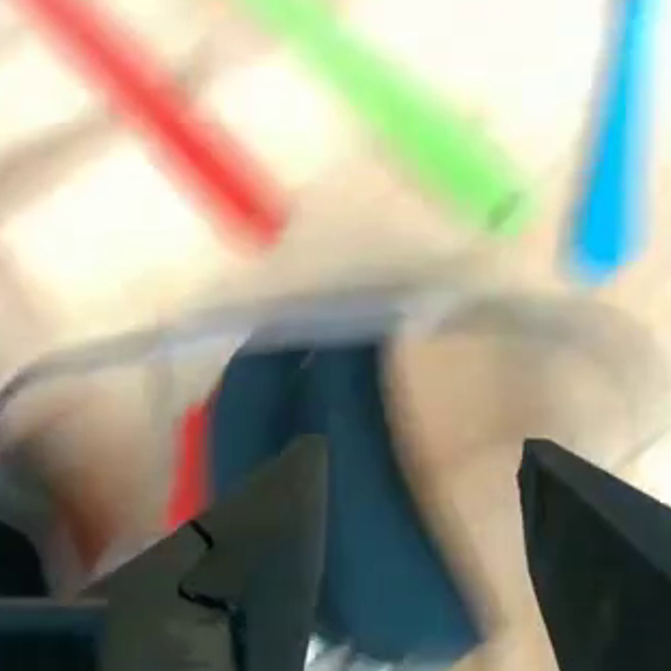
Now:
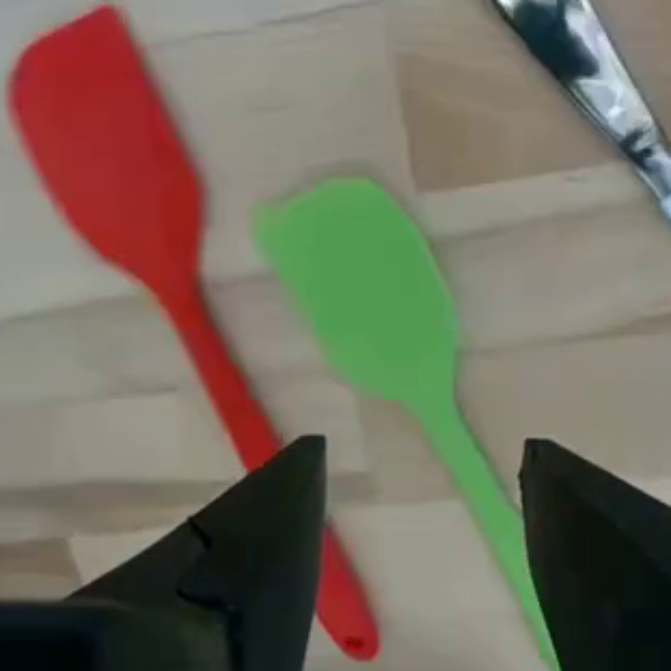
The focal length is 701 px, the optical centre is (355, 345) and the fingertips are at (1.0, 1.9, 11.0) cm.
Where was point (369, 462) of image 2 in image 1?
[204, 29]
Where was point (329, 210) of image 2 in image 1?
out of view
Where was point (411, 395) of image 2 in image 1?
out of view
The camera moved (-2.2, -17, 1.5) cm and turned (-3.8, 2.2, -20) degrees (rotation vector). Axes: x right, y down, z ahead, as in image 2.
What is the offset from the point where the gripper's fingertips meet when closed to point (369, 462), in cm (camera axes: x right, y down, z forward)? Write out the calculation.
In image 1: (204, 29)
Lens distortion: small
Corrected for the turn = (204, 29) rotated by (3.8, -2.2, 20) degrees = (301, -69)
Disparity in y = -69 - 462 = -531 px
Pixels from centre = -69 - 345 = -414 px
Depth = (focal length * move down - pixels from centre * move ahead) / disparity = (701 * (-17) - (-414) * 1.5) / (-531) = (-11917 - (-621)) / (-531) = -11296 / (-531) = 21.3 cm
Right of the camera = (x - centre x) * depth / focal length = (369 - 355) * 21.3 / 701 = 0.4 cm
Down from the camera = (y - centre y) * depth / focal length = (462 - 345) * 21.3 / 701 = 3.6 cm
Offset = (right, down, depth) - fingertips = (0.4, 3.6, 21.3) - (1.0, 1.9, 11.0) = (-0.6, 1.7, 10.3) cm
Between the fingers? no
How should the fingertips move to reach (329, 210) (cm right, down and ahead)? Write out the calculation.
In image 1: out of view, so can't triangulate
Depth by eye ~ 18.4 cm
Right of the camera = (x - centre x) * depth / focal length = (329 - 355) * 18.4 / 701 = -0.7 cm
Down from the camera = (y - centre y) * depth / focal length = (210 - 345) * 18.4 / 701 = -3.5 cm
Offset = (right, down, depth) - fingertips = (-0.7, -3.5, 18.4) - (1.0, 1.9, 11.0) = (-1.7, -5.4, 7.4) cm
Between the fingers? no
